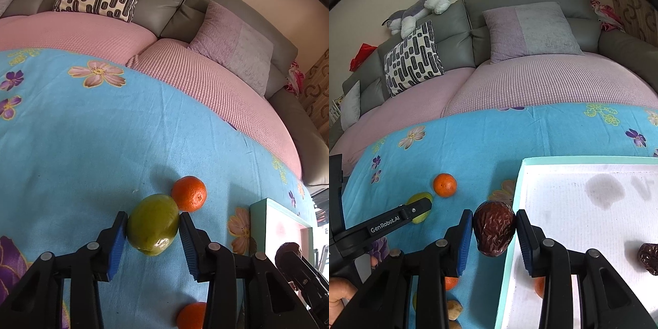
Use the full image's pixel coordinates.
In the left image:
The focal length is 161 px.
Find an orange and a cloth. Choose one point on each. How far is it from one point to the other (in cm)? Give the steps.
Orange: at (188, 194), depth ≈ 14.1 cm
Cloth: at (70, 159), depth ≈ 13.2 cm
Offset across the image ≈ 11.2 cm
Depth offset = 14.1 - 13.2 = 0.9 cm
Total distance = √(offset across the image² + depth offset²) = √(11.2² + 0.9²) = 11.2 cm
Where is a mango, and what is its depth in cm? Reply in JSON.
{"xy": [152, 224], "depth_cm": 10.5}
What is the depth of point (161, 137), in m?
0.185
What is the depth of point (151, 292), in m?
0.109
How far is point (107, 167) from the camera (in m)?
0.144
